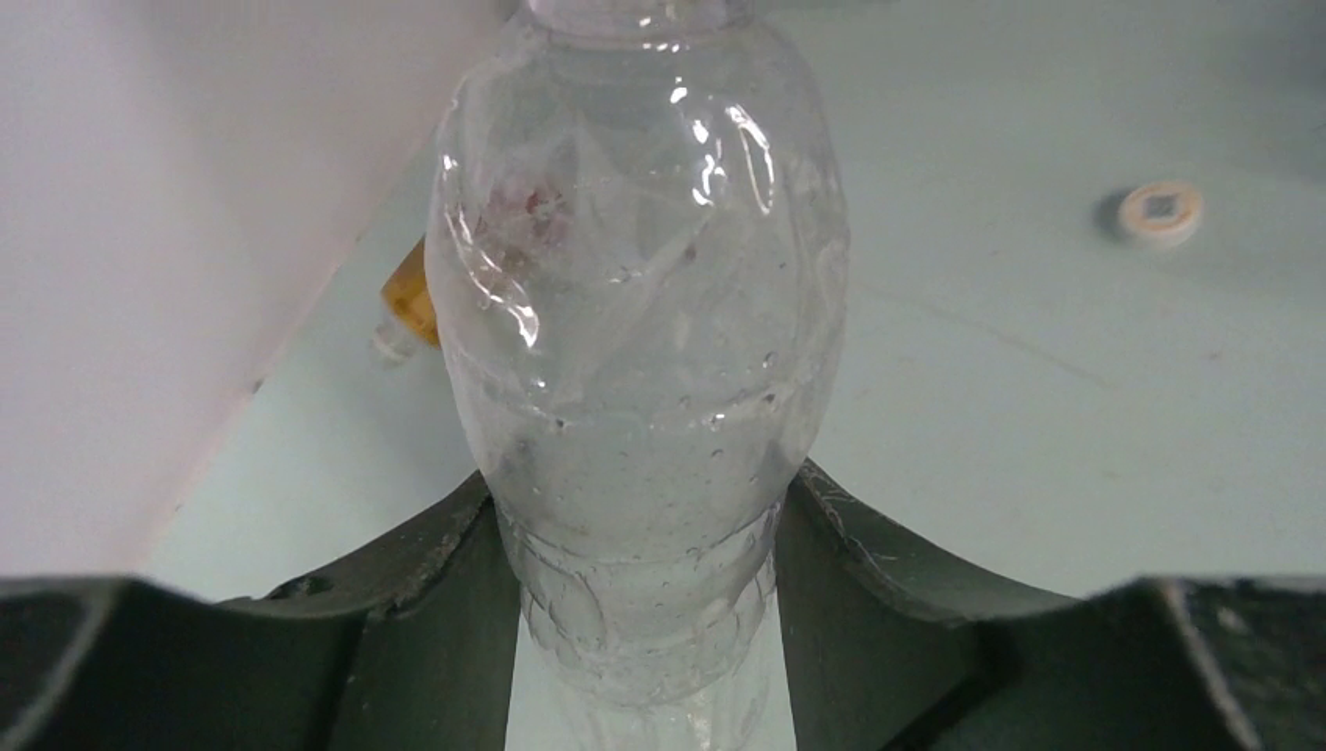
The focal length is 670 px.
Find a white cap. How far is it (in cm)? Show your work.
Position in the image: (1162, 207)
Edge pixels: (1161, 182), (1161, 247)
Span in the image = 247 - 182 = 65 px
Actual span ≈ 3.0 cm
Depth = focal length * actual span / span in the image = 670 * 3.0 / 65 = 30.9 cm
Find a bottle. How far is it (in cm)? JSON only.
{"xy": [407, 329], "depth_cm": 49.0}
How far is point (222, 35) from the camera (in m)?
0.53
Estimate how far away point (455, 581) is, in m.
0.09
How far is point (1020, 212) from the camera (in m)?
0.34
